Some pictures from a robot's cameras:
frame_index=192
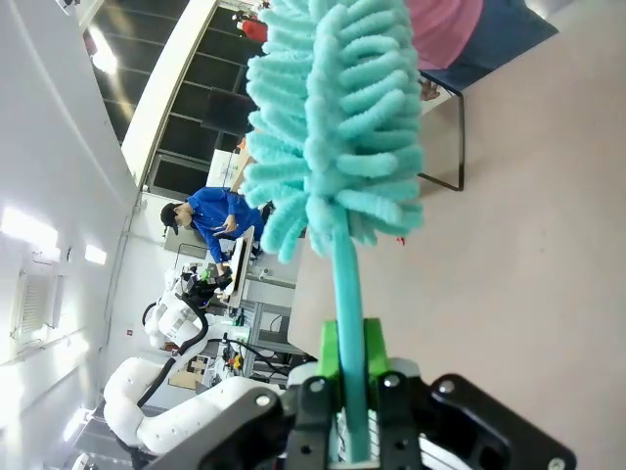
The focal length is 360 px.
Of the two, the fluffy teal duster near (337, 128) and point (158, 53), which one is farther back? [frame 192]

Point (158, 53) is further away.

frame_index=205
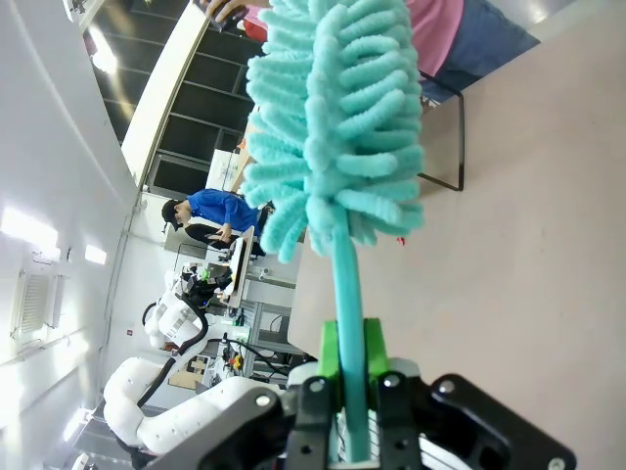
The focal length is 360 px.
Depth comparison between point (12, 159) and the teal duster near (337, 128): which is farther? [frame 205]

Point (12, 159) lies farther out.

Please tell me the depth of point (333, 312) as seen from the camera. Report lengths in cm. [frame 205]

93 centimetres, roughly.

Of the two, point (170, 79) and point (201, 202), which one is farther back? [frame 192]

Point (170, 79), it's more distant.

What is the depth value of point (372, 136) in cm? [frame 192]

13 centimetres from the camera.

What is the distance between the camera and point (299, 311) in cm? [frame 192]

Around 117 centimetres.

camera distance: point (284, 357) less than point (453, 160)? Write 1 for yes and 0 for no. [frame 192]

0

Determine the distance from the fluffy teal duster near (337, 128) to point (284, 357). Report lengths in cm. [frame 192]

Best guess: 254 centimetres.

